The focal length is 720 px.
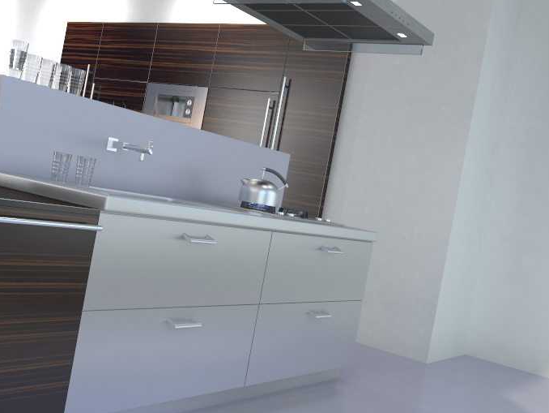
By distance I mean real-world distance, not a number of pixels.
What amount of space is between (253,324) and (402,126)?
2720 mm

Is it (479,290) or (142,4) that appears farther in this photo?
(142,4)

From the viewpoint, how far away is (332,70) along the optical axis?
19.5 feet

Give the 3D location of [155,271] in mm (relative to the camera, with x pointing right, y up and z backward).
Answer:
(-465, -253, -2802)

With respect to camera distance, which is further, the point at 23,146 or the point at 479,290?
the point at 479,290

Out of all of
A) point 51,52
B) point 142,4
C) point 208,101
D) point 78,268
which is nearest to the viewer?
point 78,268

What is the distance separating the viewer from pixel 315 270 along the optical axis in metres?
3.82

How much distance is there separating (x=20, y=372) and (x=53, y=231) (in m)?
0.47

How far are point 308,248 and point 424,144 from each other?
7.02ft

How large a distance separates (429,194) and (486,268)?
103 centimetres

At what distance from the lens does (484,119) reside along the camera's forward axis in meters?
5.54

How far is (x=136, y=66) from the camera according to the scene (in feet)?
23.7

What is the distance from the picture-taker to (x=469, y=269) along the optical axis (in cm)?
579

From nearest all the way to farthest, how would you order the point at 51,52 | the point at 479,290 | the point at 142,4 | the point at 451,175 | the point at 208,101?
the point at 451,175, the point at 479,290, the point at 208,101, the point at 142,4, the point at 51,52

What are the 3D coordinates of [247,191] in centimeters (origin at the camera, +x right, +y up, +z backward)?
(-15, 8, -382)

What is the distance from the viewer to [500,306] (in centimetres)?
594

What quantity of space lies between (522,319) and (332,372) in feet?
7.39

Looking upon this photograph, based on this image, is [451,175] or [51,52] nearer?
[451,175]

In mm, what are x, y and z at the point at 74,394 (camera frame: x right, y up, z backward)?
(-716, -670, -2552)

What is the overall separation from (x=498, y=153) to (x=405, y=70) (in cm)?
107

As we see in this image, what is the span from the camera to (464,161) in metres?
5.33

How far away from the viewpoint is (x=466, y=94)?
5355mm

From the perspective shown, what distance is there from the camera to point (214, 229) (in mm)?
3060
